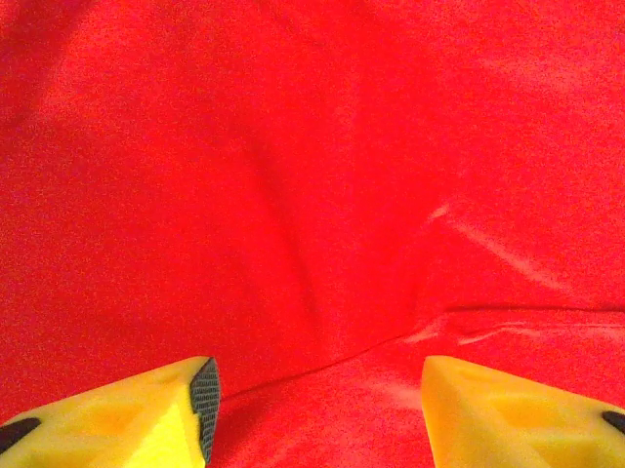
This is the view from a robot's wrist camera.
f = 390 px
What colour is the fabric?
The fabric is bright red.
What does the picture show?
Two yellow gripper fingers are held over a wrinkled red fabric that fills the view.
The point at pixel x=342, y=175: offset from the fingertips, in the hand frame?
1.1 centimeters to the right / 1.8 centimeters up / 10.5 centimeters forward
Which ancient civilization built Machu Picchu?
The Inca
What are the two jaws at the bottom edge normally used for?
Gripping and picking up objects
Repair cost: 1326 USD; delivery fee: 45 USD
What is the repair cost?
The repair cost is 1326 USD.
